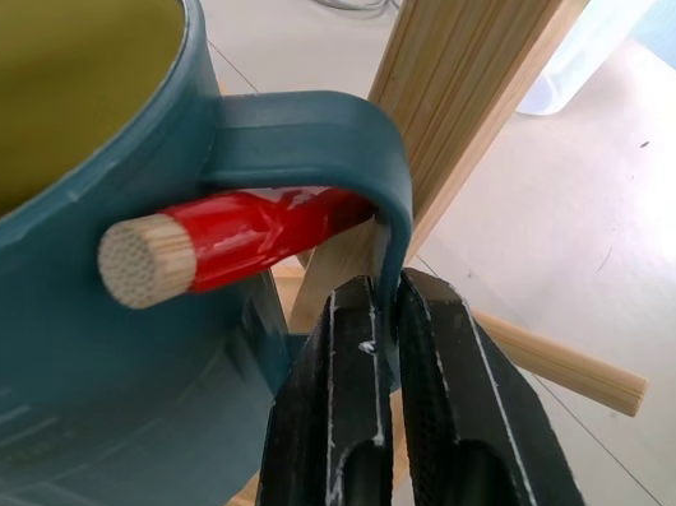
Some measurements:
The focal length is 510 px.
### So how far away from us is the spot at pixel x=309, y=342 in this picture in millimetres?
approximately 76 mm

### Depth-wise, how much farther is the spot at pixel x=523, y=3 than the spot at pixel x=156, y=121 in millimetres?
approximately 31 mm

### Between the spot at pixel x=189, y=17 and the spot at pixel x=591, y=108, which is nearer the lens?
the spot at pixel x=189, y=17

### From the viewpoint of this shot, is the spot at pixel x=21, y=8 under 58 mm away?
no

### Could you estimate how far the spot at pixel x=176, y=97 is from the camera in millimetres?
approximately 60 mm

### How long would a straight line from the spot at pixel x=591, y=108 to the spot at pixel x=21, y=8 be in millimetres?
approximately 469 mm

